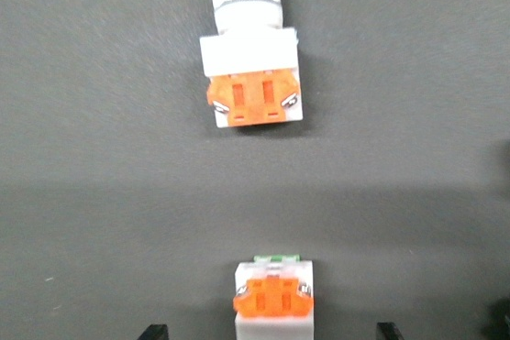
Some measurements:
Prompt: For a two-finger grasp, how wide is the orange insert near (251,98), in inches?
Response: 0.8in.

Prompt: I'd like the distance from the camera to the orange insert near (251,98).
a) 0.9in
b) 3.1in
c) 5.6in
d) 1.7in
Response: c

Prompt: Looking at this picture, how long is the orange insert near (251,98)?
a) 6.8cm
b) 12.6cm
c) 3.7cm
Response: c

